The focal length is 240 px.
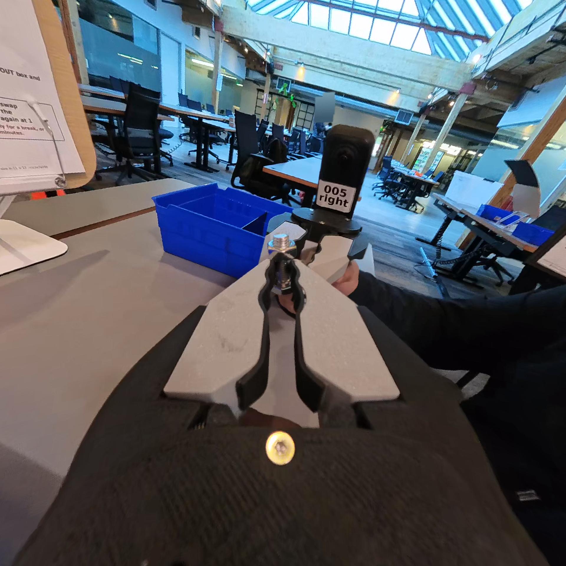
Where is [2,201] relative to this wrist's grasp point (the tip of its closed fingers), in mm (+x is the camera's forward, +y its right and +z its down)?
(180, -392, -100)

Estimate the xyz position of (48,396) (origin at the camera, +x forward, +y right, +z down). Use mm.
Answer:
(219, -216, 104)

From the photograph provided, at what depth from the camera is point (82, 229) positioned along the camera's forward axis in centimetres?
45.5

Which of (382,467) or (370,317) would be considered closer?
(382,467)

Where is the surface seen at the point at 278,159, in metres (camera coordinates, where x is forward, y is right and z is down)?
(2.243, -0.046, -1.165)

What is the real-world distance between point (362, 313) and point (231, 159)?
18.257 feet

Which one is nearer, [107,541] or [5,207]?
[107,541]

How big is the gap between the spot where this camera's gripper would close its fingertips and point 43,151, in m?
0.377

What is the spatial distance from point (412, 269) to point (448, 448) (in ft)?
10.148

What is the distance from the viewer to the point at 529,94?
4830mm

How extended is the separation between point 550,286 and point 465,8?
607.0 centimetres

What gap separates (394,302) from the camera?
37.0cm

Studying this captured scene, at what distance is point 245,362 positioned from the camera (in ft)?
0.237

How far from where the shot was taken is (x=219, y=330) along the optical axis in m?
0.084

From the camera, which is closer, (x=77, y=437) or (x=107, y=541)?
(x=107, y=541)

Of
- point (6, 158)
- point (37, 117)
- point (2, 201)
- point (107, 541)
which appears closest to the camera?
point (107, 541)

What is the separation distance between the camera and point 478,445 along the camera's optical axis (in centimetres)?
5.4

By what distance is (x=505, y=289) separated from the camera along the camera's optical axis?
292.6 cm

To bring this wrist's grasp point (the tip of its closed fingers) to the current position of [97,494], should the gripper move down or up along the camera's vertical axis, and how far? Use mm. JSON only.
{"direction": "down", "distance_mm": 54}

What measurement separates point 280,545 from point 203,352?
0.049 meters

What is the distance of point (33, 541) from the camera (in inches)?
1.63

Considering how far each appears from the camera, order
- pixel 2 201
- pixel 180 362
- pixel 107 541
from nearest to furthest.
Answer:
1. pixel 107 541
2. pixel 180 362
3. pixel 2 201

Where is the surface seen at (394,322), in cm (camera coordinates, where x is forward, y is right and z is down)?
(36.8, 17.3, 6.2)

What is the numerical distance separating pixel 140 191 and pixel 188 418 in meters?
0.799

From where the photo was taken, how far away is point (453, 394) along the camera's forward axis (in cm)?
52.3

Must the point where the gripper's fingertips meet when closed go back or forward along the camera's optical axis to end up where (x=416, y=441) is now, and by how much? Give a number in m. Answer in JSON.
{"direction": "back", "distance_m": 0.098}
